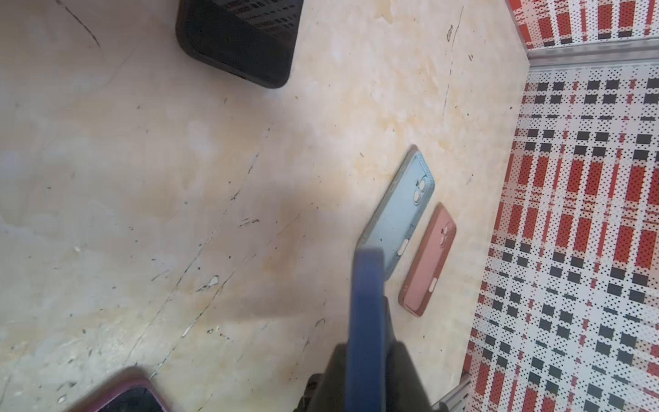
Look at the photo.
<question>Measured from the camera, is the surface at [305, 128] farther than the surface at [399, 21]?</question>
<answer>nope</answer>
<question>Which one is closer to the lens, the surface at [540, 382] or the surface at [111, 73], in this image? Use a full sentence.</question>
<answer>Of the surface at [540, 382] and the surface at [111, 73], the lower depth value goes to the surface at [111, 73].</answer>
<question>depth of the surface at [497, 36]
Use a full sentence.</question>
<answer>The distance between the camera and the surface at [497, 36] comes out to 482 mm.</answer>
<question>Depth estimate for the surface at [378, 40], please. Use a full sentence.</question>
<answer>Measured from the camera, the surface at [378, 40] is 294 mm away.</answer>
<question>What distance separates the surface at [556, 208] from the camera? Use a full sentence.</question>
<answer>From where the picture was taken, the surface at [556, 208] is about 620 mm away.</answer>
